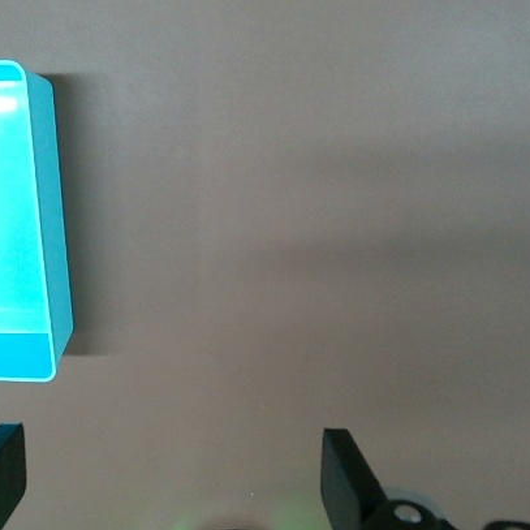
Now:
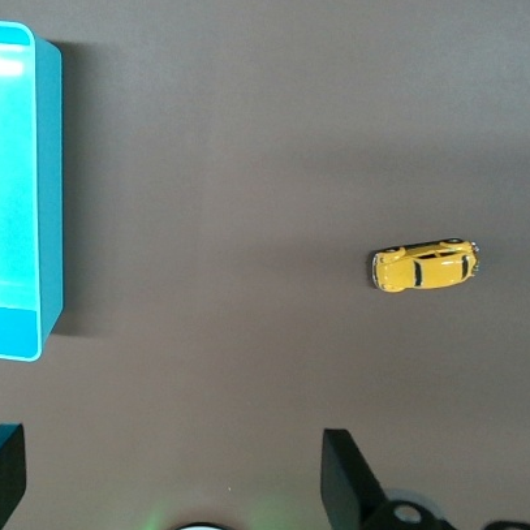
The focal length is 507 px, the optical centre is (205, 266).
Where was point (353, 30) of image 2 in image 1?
[327, 37]
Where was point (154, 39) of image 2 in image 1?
[138, 64]
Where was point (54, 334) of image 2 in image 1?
[66, 354]
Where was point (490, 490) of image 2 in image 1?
[510, 472]
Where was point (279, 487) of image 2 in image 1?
[301, 488]
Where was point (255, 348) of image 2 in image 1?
[264, 351]
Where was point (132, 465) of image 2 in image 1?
[154, 478]
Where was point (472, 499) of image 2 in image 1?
[493, 483]
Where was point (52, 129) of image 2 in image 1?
[49, 158]
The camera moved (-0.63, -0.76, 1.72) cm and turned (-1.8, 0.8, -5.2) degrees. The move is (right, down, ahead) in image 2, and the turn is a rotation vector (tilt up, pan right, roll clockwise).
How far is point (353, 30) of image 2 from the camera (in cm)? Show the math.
Same point in image 1: (327, 37)
Lens distortion: small
Corrected for the turn = (327, 37) rotated by (1.8, -0.8, 5.2) degrees = (342, 30)
Parallax in x = 342 - 353 = -11 px
Pixels from centre = 342 - 205 = 137 px
Depth = (focal length * move right - pixels from centre * move ahead) / parallax = (507 * (-0.63) - 137 * 1.72) / (-11) = (-319.41 - 235.64) / (-11) = -555.05 / (-11) = 50.5 cm
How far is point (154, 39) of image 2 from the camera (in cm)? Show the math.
Same point in image 1: (138, 64)
Lens distortion: small
Corrected for the turn = (138, 64) rotated by (1.8, -0.8, 5.2) degrees = (149, 39)
Parallax in x = 149 - 154 = -5 px, too small to triangulate
Depth ~ 51.0 cm
